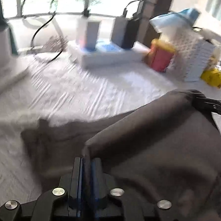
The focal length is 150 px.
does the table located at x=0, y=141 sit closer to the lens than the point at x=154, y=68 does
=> Yes.
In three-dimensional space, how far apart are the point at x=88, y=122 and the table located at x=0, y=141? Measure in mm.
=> Roughly 103 millimetres.
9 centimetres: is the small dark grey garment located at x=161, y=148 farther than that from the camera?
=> Yes.
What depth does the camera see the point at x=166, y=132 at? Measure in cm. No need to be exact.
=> Roughly 18 centimetres.
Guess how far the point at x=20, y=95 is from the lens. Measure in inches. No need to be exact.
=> Roughly 7 inches.
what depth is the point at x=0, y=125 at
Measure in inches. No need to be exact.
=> Roughly 5 inches.
